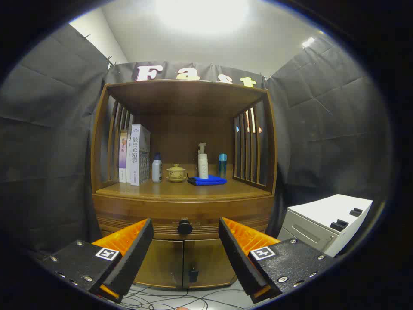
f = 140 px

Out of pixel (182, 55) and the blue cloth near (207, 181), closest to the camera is the blue cloth near (207, 181).
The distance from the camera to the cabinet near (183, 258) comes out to 31.2 centimeters.
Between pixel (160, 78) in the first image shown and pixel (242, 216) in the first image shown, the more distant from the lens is pixel (160, 78) in the first image shown.
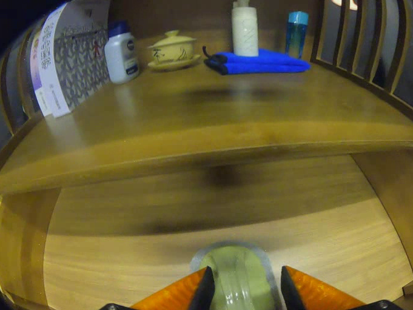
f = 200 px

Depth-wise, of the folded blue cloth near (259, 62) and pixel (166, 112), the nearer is pixel (166, 112).
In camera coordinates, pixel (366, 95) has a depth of 19.0 centimeters.
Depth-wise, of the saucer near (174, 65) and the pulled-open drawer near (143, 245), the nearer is the pulled-open drawer.
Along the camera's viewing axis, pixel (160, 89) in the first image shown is 40.6 centimeters out.
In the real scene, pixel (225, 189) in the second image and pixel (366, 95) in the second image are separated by 23.6 centimeters, point to point.
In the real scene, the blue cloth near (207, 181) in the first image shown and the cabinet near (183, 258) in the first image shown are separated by 33.6 centimeters, point to point.
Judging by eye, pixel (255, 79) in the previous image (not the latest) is 142.4 centimeters from the camera.
